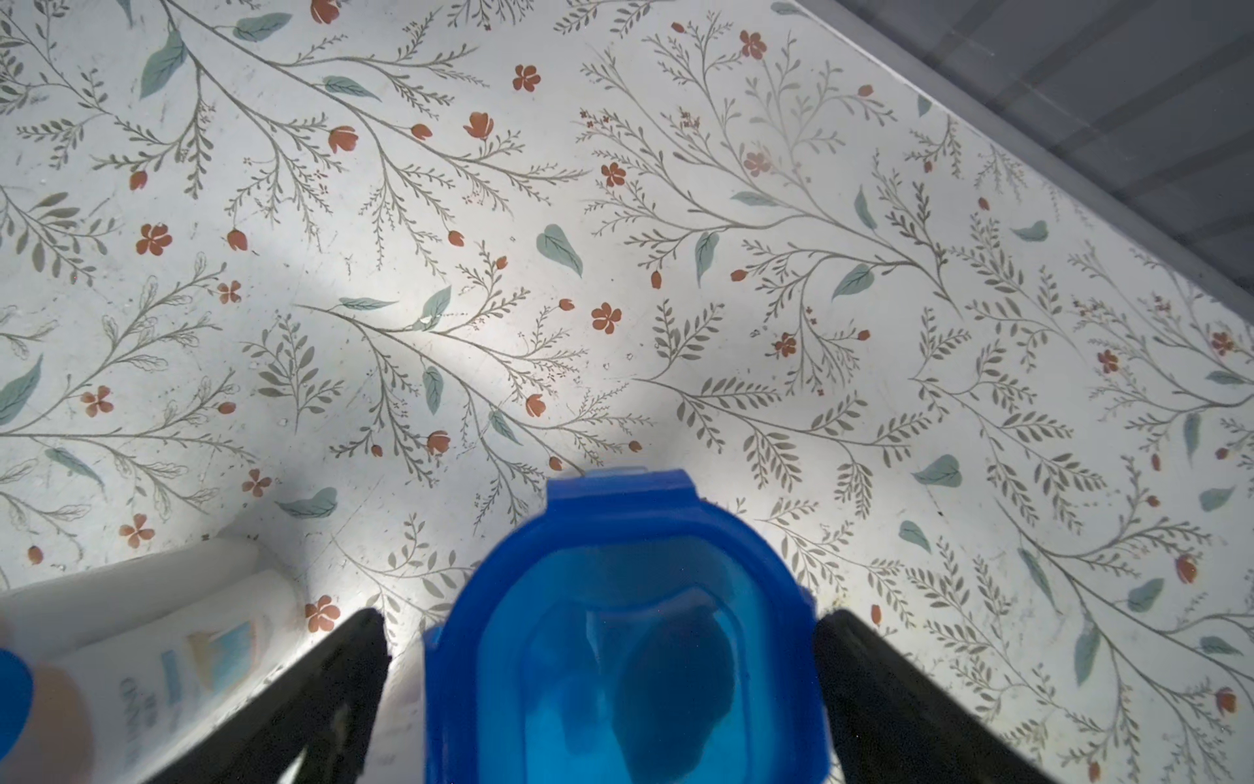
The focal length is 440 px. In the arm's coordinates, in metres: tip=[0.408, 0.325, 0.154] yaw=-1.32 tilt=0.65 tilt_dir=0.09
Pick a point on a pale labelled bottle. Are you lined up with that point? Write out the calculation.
Pale labelled bottle: pixel (169, 668)
Where the gripper would land if lowered straight down: (610, 635)
Gap right in the image: about -0.130 m
Gap up in the image: about -0.025 m
Image right, in the arm's axes = (cos(yaw), sin(yaw)) = (cos(-1.32), sin(-1.32)) = (0.248, -0.969)
Image up, in the arm's axes = (-sin(yaw), cos(yaw)) = (0.969, 0.248)
Move = gap right * image right + gap up * image up = -0.130 * (0.248, -0.969) + (-0.025) * (0.969, 0.248) = (-0.056, 0.120) m
Goal = tip + move = (0.408, 0.325) + (-0.056, 0.120) = (0.352, 0.445) m
Distance to move = sqrt((-0.056)^2 + 0.120^2) = 0.132 m
Lined up (within 0.02 m)? 0.132 >= 0.02, so no
